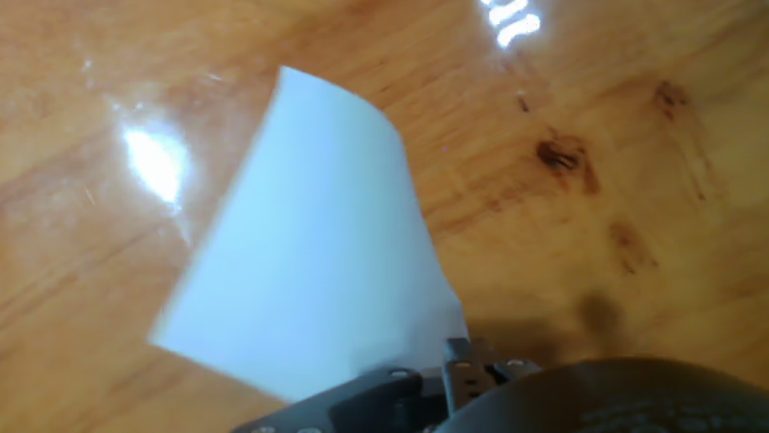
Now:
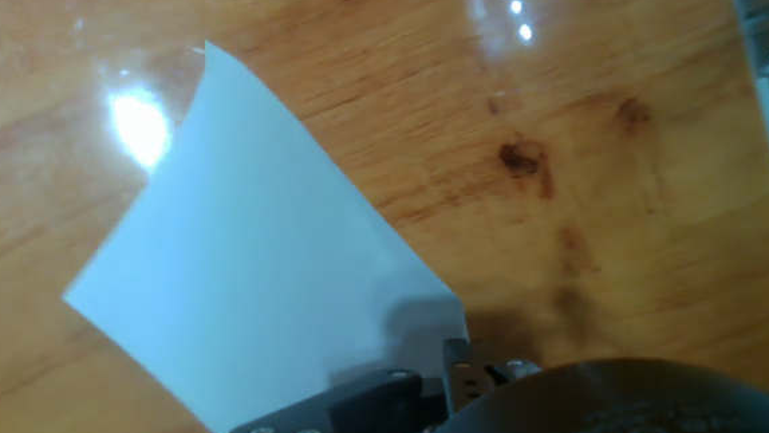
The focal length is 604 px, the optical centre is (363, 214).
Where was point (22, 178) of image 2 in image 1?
[45, 226]
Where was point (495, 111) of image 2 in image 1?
[525, 109]
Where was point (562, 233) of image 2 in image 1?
[613, 230]
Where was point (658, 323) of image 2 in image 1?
[725, 315]
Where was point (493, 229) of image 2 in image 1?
[537, 232]
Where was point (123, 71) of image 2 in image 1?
[139, 105]
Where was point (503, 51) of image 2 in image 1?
[523, 47]
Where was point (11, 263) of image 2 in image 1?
[40, 315]
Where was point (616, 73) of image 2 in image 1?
[647, 56]
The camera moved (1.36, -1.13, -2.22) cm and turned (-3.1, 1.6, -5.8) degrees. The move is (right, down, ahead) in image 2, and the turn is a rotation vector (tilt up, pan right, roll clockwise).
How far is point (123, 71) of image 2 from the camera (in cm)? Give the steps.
In image 1: (139, 105)
Lens distortion: small
With the camera's turn undone = (139, 105) rotated by (3.1, -1.6, 5.8) degrees = (131, 46)
Parallax in y = 46 − 71 = -25 px
Pixels from centre = 46 − 214 = -168 px
Depth = (focal length × move down − pixels from centre × move ahead) / parallax = (604 × (-1.13) − (-168) × (-2.22)) / (-25) = (-682.52 − 372.96) / (-25) = -1055.48 / (-25) = 42.2 cm
